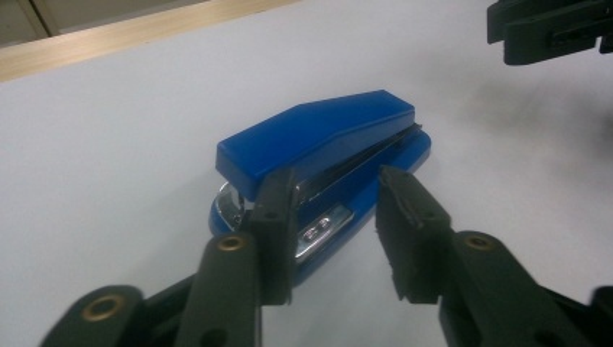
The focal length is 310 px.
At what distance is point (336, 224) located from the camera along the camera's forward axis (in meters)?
0.141

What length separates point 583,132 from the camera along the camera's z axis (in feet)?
0.753

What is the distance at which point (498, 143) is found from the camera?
0.695ft

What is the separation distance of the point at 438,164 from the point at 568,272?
0.082 m

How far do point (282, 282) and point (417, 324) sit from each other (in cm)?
8.4

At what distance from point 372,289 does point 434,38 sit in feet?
0.897

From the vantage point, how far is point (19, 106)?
19.5 centimetres

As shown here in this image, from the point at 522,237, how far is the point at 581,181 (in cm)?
7.4

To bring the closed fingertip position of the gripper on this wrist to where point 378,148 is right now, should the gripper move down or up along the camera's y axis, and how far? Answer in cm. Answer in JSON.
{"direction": "up", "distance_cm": 2.1}

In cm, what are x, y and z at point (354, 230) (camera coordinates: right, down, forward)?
(2.3, 2.8, 15.2)

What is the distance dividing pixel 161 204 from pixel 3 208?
0.071 meters

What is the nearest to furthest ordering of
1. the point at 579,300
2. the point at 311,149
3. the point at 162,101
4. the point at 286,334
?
the point at 311,149 → the point at 286,334 → the point at 579,300 → the point at 162,101

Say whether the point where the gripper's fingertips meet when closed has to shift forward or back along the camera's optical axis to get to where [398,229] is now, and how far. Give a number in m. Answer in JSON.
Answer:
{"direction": "back", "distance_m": 0.032}

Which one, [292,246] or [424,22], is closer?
[292,246]

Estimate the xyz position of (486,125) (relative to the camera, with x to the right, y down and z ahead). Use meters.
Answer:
(0.129, -0.035, 0.225)

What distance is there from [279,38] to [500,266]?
0.890 ft

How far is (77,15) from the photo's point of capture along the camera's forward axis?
1.113m

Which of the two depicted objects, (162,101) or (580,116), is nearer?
(162,101)

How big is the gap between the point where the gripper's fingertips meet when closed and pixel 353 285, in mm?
50

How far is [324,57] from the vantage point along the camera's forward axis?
0.269m

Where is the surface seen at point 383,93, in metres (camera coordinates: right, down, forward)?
(0.042, -0.044, 0.172)

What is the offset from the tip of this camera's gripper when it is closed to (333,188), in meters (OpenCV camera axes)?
(0.003, -0.001, 0.032)

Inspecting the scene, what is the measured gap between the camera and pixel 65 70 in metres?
0.225

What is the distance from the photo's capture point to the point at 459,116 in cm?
22.9

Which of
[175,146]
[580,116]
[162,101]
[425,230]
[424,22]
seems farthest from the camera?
[424,22]

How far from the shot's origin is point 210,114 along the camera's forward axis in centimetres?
20.6

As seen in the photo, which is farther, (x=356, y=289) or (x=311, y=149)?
(x=356, y=289)
